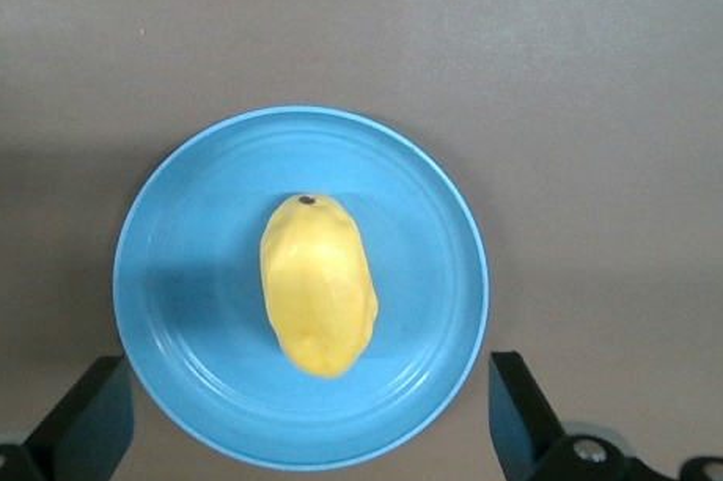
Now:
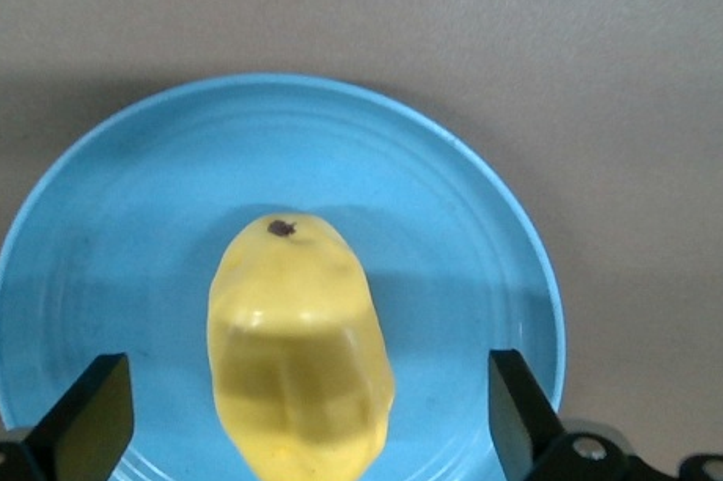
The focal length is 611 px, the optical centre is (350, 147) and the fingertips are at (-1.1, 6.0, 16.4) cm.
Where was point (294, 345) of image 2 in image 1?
[316, 266]
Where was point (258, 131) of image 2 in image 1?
[289, 144]
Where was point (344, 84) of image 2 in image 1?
[344, 112]
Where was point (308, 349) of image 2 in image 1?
[324, 269]
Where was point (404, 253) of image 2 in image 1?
[385, 224]
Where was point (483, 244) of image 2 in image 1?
[436, 218]
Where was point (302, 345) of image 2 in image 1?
[320, 266]
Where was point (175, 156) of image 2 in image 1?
[235, 162]
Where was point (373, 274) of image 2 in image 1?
[364, 236]
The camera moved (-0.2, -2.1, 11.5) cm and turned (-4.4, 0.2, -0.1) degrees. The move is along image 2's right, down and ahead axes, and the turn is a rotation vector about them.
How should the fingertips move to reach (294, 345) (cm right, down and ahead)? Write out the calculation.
Match in image 1: (316, 266)
Lens distortion: small
With the camera's turn undone = (316, 266) rotated by (4.4, -0.2, 0.1) degrees = (314, 218)
Shift in y = 218 − 345 = -127 px
Pixels from centre = 218 − 147 = 71 px
Depth = (focal length × move down − pixels from centre × move ahead) / shift = (611 × (-2.1) − 71 × 11.5) / (-127) = (-1283.1 − 816.5) / (-127) = -2099.6 / (-127) = 16.5 cm
Right of the camera = (x − centre x) × depth / focal length = (294 − 350) × 16.5 / 611 = -1.5 cm
Down from the camera = (y − centre y) × depth / focal length = (345 − 147) × 16.5 / 611 = 5.3 cm
Offset = (right, down, depth) − fingertips = (-1.5, 5.3, 16.5) − (-1.1, 6.0, 16.4) = (-0.4, -0.7, 0.1) cm
Between the fingers? yes
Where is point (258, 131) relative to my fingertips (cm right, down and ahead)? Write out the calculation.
Match in image 1: (289, 144)
Lens distortion: small
With the camera's turn undone = (289, 144) rotated by (4.4, -0.2, 0.1) degrees = (287, 97)
Shift in y = 97 − 131 = -34 px
Pixels from centre = 97 − 147 = -50 px
Depth = (focal length × move down − pixels from centre × move ahead) / shift = (611 × (-2.1) − (-50) × 11.5) / (-34) = (-1283.1 − (-575)) / (-34) = -708.1 / (-34) = 20.8 cm
Right of the camera = (x − centre x) × depth / focal length = (258 − 350) × 20.8 / 611 = -3.1 cm
Down from the camera = (y − centre y) × depth / focal length = (131 − 147) × 20.8 / 611 = -0.5 cm
Offset = (right, down, depth) − fingertips = (-3.1, -0.5, 20.8) − (-1.1, 6.0, 16.4) = (-2.0, -6.5, 4.4) cm
Between the fingers? no
